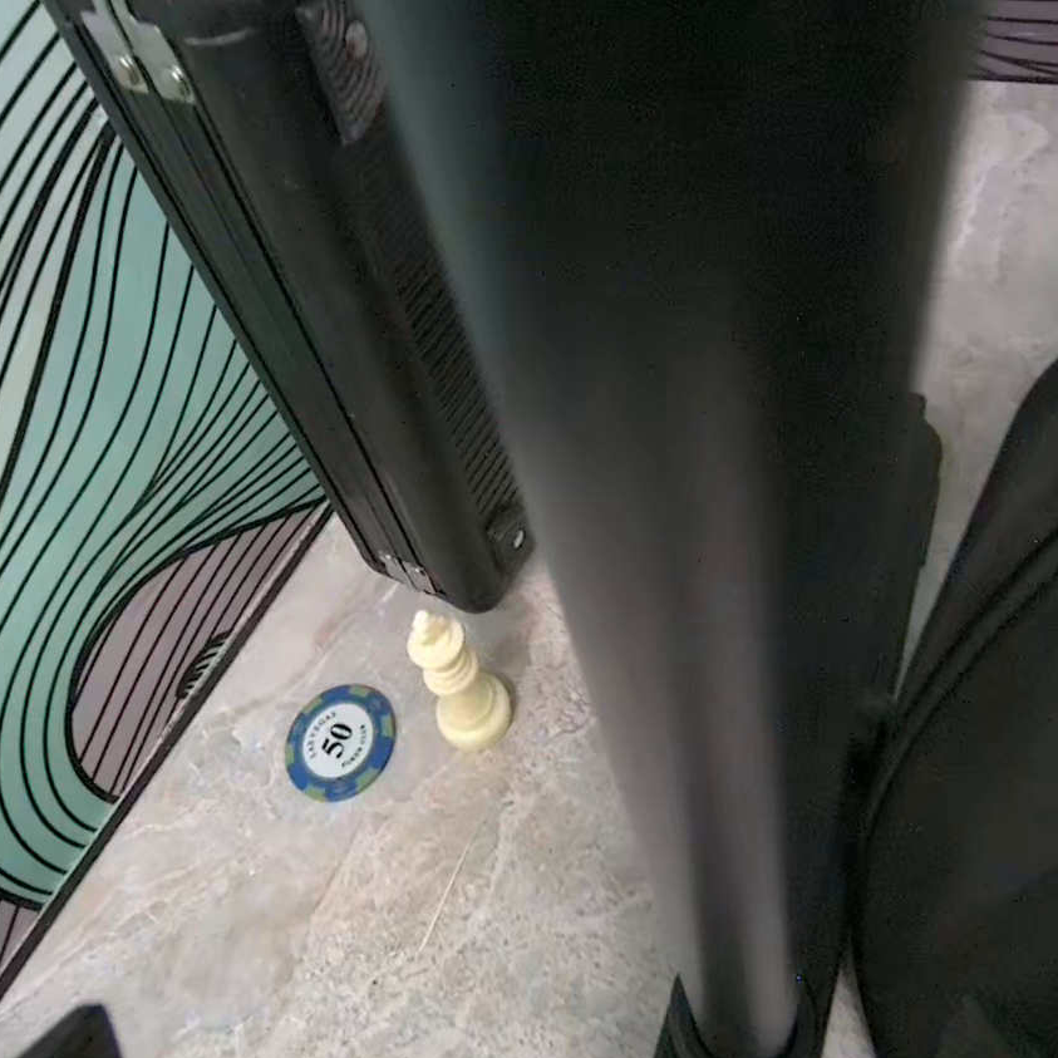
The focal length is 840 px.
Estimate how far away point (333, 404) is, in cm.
23.3
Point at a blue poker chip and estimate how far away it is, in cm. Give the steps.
Position in the image: (340, 741)
Endpoints: (340, 685), (340, 801)
Apparent span = 801 - 685 = 116 px
Real span ≈ 4.0 cm
Depth = focal length × real span / apparent span = 840 × 4.0 / 116 = 29.0 cm
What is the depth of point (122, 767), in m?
0.36
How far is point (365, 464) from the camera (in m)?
0.25
